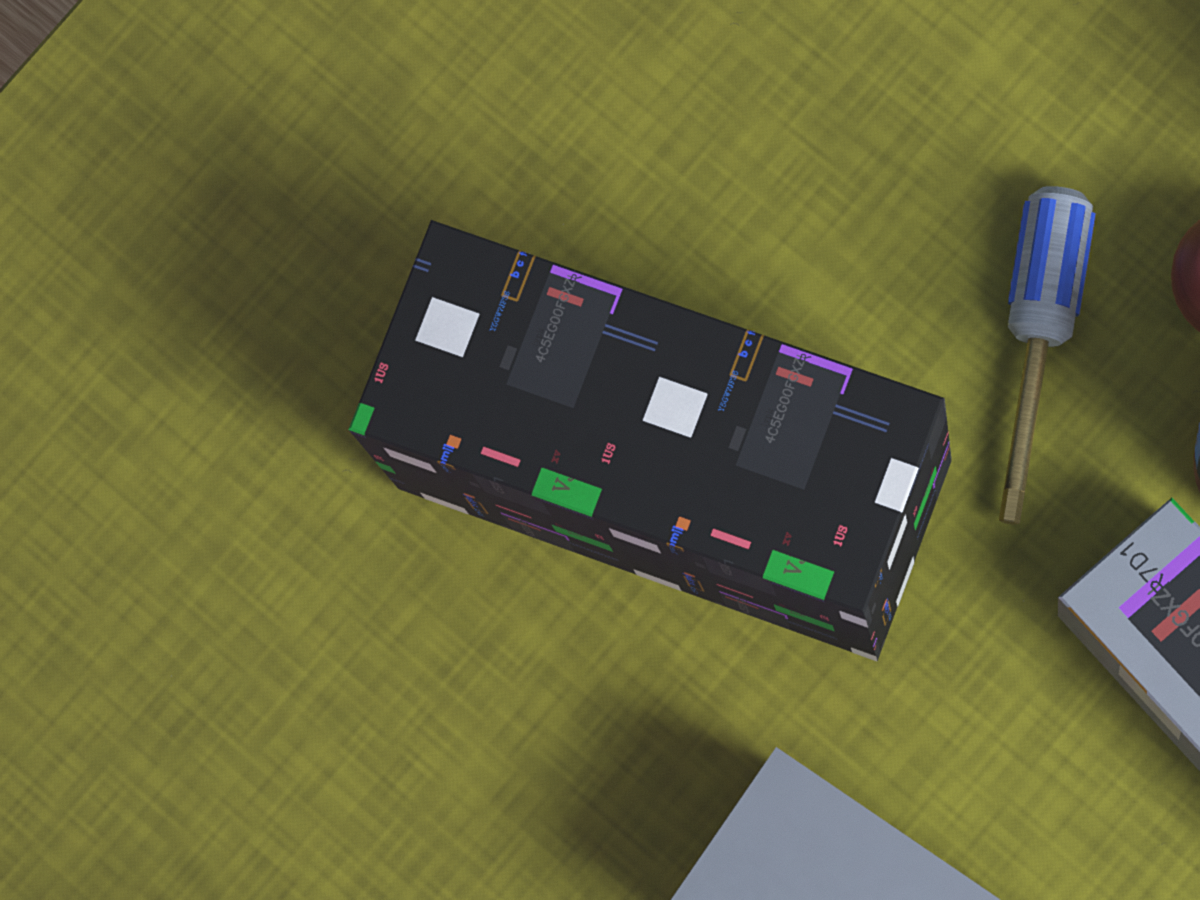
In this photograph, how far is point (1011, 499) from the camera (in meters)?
1.219

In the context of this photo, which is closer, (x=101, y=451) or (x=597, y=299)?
(x=597, y=299)

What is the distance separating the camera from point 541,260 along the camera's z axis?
3.824 feet

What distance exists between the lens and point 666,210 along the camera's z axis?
4.142 feet

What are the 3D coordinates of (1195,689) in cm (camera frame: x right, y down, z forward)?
(17.5, 7.0, 117.8)

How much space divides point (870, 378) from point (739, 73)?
0.159 m

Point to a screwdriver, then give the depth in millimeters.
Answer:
[1043, 310], 1222 millimeters

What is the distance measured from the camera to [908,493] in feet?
3.744

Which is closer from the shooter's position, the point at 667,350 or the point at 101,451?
the point at 667,350

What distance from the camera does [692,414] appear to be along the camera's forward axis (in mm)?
1152

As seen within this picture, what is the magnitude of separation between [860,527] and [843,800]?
8.4cm

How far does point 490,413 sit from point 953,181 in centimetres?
18.7

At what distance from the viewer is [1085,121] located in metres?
1.254

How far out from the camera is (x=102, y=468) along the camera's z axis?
4.153 feet

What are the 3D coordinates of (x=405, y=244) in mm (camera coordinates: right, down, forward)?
(-62, -65, 1270)

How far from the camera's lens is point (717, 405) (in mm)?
1151

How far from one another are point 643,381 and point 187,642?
0.189 m
